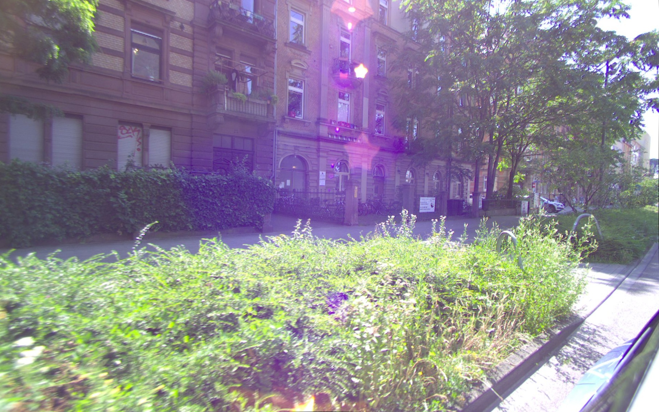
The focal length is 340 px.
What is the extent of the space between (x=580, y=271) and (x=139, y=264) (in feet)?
28.1

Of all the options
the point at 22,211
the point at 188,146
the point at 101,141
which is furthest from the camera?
the point at 188,146

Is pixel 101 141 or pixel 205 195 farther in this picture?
pixel 101 141

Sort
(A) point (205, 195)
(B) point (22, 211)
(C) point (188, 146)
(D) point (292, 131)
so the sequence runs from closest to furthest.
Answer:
(B) point (22, 211), (A) point (205, 195), (C) point (188, 146), (D) point (292, 131)

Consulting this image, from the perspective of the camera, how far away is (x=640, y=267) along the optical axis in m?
7.63

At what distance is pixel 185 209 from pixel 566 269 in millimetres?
8989

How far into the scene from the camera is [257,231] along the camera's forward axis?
10.6m

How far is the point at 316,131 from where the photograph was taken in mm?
19745

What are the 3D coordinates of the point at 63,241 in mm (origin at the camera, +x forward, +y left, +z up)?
(7442, 5714, -824)

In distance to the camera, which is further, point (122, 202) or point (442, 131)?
point (442, 131)

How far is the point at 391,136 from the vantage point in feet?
78.2

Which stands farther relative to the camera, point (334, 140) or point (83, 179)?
point (334, 140)

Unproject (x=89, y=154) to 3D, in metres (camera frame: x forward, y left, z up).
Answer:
(12.64, 8.73, 1.71)

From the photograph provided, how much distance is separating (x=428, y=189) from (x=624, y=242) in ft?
62.4

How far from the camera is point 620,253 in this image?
326 inches

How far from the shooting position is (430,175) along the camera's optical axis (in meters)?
27.4

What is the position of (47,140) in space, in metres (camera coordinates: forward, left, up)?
(11.87, 9.68, 2.05)

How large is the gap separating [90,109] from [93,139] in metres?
1.08

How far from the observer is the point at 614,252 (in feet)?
27.6

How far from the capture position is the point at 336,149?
20.5 meters

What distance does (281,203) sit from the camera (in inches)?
670

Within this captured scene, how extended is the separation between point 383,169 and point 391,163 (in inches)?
29.2

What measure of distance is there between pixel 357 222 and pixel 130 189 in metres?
7.85
